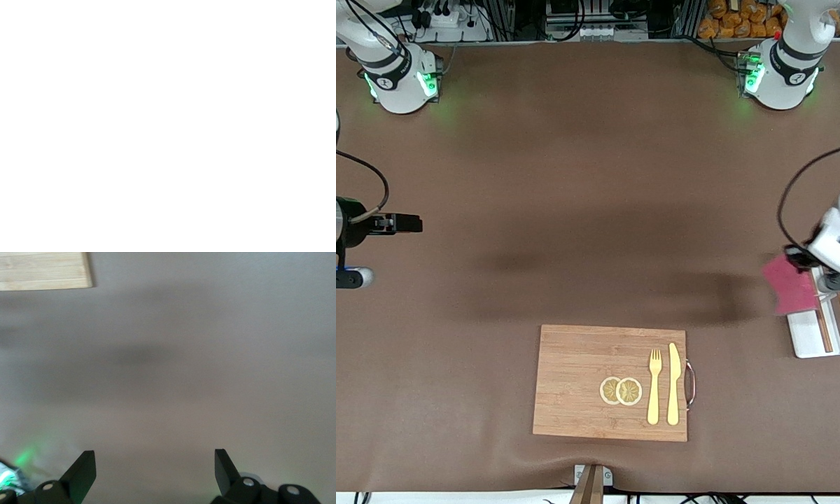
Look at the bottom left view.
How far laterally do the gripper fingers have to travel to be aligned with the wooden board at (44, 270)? left: 9in
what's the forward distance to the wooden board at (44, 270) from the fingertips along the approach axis 11in
